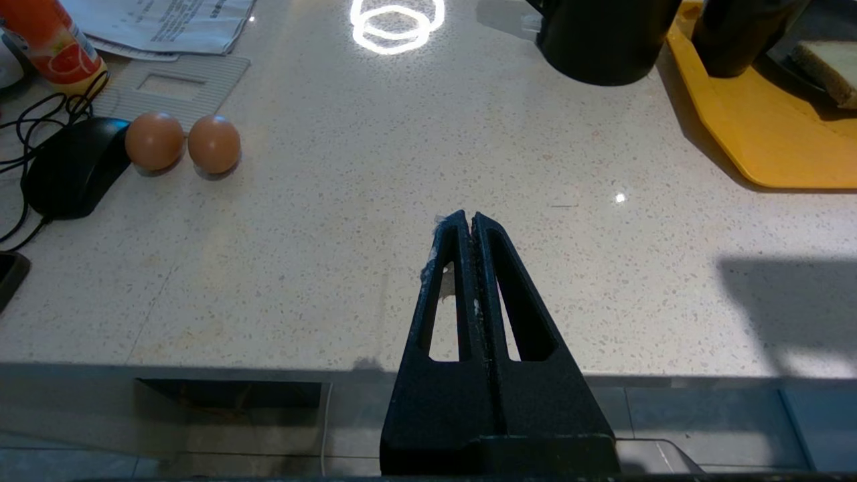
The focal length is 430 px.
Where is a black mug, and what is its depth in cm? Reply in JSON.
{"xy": [599, 41], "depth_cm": 44.6}
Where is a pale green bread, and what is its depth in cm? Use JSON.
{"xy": [825, 59], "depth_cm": 46.2}
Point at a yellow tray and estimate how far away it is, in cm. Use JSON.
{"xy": [784, 134], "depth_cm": 44.5}
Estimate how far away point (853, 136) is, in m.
0.444
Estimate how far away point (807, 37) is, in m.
0.505
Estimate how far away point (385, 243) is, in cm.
37.3
